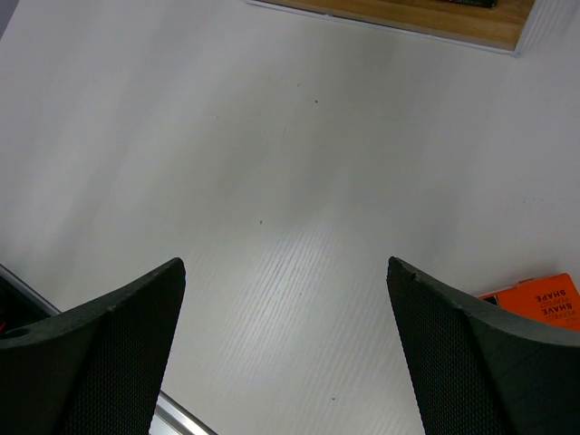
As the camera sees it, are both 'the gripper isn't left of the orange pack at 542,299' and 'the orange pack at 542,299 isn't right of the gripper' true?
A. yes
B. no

B. no

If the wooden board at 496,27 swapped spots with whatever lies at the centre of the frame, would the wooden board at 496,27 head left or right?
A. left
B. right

A. left

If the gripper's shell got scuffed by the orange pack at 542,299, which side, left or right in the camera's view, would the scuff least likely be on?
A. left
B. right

A. left

